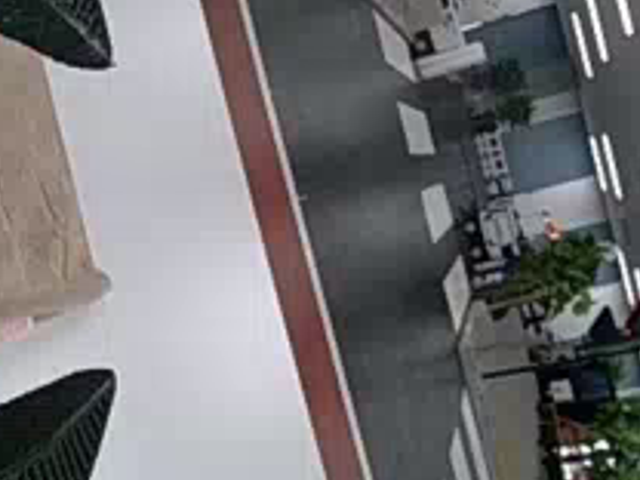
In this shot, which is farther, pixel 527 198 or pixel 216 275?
pixel 527 198

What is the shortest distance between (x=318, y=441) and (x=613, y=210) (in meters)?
9.69

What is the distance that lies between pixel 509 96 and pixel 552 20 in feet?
4.59

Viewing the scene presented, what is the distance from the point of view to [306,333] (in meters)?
3.09

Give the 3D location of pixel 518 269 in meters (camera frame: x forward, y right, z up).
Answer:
(9.310, 2.822, -0.411)

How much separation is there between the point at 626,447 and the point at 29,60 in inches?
534.00

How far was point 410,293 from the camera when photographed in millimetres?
5258

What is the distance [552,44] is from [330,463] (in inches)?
373.12

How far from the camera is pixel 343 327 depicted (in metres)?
3.54

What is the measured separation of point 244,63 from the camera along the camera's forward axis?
308.1 cm

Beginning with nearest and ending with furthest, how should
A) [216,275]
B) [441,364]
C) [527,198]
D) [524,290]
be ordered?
1. [216,275]
2. [441,364]
3. [524,290]
4. [527,198]

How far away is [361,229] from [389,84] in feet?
9.13

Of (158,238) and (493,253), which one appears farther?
(493,253)

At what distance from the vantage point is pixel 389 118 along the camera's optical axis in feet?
20.28

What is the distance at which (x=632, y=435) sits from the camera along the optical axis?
1197.6cm

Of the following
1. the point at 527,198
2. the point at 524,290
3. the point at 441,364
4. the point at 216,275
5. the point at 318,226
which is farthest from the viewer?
the point at 527,198

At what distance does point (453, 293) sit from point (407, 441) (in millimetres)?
3301

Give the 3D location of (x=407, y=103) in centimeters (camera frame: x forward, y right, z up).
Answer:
(735.7, 98.7, 153.0)

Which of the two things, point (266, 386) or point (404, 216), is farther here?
point (404, 216)

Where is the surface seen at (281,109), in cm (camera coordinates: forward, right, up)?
(341.9, -19.0, 67.1)

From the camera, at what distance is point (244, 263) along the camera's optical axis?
0.56 m

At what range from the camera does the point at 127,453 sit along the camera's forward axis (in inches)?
14.76

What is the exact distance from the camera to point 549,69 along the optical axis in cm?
1074.0
